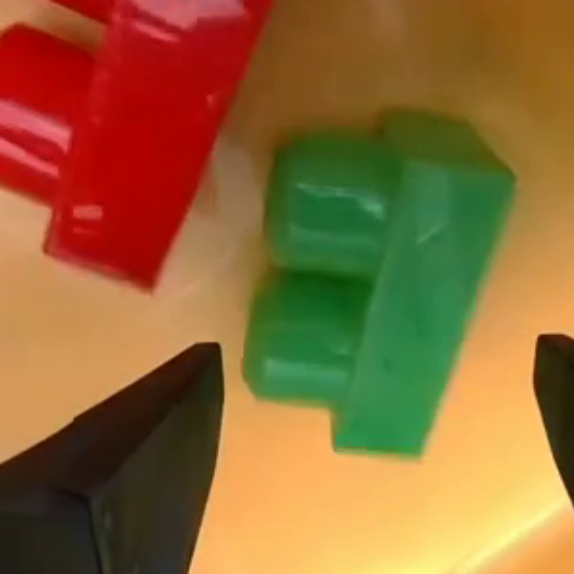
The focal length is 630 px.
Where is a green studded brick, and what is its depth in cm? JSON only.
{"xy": [379, 277], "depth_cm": 11.1}
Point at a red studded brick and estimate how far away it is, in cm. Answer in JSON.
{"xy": [120, 74], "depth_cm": 8.6}
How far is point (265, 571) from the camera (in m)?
0.20
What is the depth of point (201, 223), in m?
0.14
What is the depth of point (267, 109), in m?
0.12
